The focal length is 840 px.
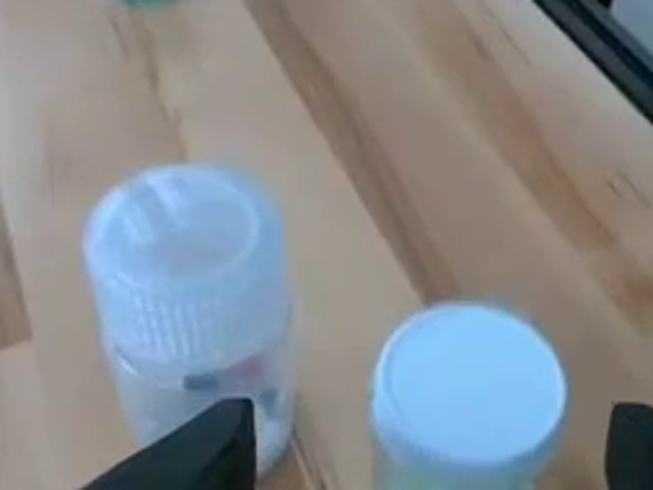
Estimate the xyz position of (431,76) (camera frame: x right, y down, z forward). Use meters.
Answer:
(0.032, -0.051, 0.260)

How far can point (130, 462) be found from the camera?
84 mm

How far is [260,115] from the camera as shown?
0.25 m

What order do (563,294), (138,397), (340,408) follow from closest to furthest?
1. (138,397)
2. (340,408)
3. (563,294)

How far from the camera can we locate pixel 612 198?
0.23 m

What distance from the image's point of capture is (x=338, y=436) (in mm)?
175

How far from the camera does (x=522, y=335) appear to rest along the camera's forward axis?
12.4 cm

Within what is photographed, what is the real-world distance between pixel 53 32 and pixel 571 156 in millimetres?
165

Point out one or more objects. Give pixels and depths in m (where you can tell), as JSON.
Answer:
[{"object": "clear bottle", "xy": [193, 304]}, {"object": "upright teal bottle", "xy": [462, 447], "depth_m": 0.113}]

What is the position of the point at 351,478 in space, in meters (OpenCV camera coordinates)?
(0.005, 0.048, 0.169)

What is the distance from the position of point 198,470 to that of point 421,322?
0.176ft

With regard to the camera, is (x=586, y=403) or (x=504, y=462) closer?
(x=504, y=462)

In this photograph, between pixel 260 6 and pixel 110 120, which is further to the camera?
pixel 260 6

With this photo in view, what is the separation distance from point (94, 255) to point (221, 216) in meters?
0.02

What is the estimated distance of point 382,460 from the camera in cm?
12.6

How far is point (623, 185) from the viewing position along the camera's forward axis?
22.9 centimetres

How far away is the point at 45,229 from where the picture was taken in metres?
0.21
